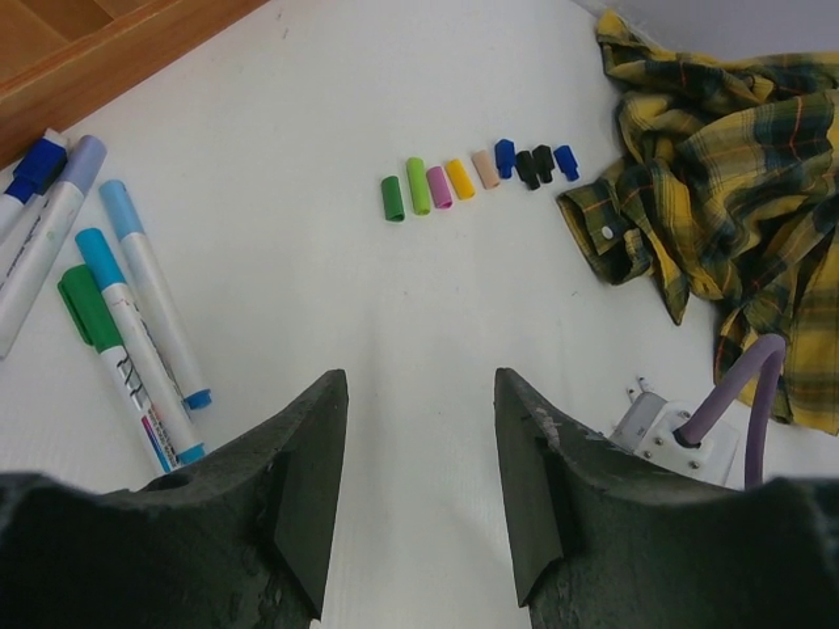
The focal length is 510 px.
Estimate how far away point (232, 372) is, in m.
0.265
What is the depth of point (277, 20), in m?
0.352
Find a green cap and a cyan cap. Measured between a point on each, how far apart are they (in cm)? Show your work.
Green cap: pixel (76, 287), depth ~ 23.0 cm
Cyan cap: pixel (121, 210), depth ~ 25.0 cm
Difference across the image ~ 4.0 cm
Depth difference = 25.0 - 23.0 = 2.0 cm
Straight-line distance = sqrt(difference across the image**2 + depth difference**2) = sqrt(4.0**2 + 2.0**2) = 4.5 cm
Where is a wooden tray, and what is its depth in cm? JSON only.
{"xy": [71, 53], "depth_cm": 22.4}
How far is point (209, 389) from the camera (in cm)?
24.9
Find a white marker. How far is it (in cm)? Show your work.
Location: (159, 307)
Opposite edges: (107, 182), (199, 407)
Apparent span = sqrt((199 - 107)**2 + (407 - 182)**2) = 243 px
Real span ~ 12.1 cm
Distance from the camera = focal length * real span / apparent span = 510 * 12.1 / 243 = 25.4 cm
